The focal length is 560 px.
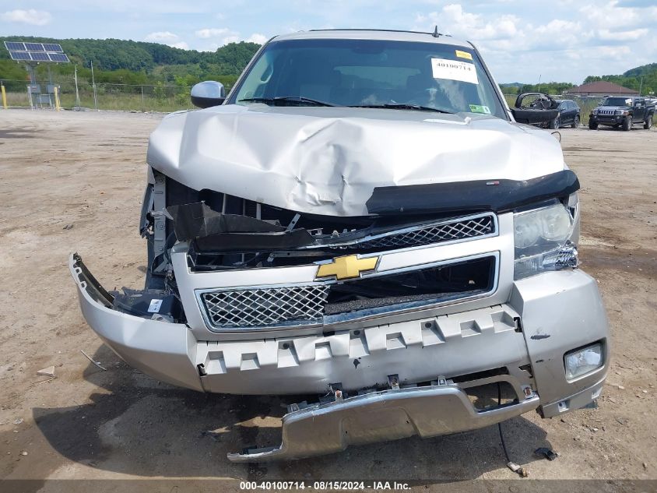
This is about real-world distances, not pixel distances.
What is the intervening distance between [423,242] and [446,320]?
1.03 ft

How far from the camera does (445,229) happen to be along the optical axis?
223 cm

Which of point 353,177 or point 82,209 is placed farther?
point 82,209

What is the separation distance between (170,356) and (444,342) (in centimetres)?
104

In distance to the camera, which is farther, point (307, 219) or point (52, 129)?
point (52, 129)

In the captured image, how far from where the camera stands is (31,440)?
2769 mm

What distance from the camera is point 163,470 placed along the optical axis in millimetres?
2569

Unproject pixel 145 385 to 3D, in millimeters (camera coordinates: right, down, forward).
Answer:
(-1072, 810, 3294)

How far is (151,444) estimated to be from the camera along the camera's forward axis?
9.06ft

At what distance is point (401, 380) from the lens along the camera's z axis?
84.0 inches

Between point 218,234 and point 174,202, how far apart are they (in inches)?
27.3

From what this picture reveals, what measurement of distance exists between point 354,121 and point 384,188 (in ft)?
1.45

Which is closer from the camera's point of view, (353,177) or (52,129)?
(353,177)

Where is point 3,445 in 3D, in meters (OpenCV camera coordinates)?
(-1.58, 0.96, 2.73)

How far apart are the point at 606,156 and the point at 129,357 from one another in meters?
14.5

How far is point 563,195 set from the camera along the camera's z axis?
7.76 feet

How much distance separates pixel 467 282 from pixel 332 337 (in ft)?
2.25

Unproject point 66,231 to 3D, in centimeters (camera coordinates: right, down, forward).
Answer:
(-296, -17, 636)

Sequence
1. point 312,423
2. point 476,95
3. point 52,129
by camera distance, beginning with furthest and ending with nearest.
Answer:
point 52,129 → point 476,95 → point 312,423

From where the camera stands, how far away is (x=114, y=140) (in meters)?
16.7

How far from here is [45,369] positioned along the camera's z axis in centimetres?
341

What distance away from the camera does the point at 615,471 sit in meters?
2.54

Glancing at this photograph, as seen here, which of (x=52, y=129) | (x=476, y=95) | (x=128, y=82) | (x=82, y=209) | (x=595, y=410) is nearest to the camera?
(x=595, y=410)
